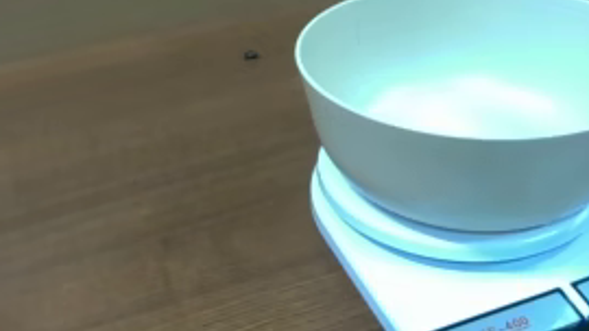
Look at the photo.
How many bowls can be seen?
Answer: There is one bowl.
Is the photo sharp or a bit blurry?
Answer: The photo is a bit blurry, with soft detail.
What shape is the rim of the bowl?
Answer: Round
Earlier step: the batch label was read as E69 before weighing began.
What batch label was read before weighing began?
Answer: The batch label was E69.
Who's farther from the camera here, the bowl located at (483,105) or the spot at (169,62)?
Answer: That would be the spot at (169,62).
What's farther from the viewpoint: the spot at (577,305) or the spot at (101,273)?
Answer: The spot at (101,273) is further.
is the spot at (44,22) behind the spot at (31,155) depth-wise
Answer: Yes.
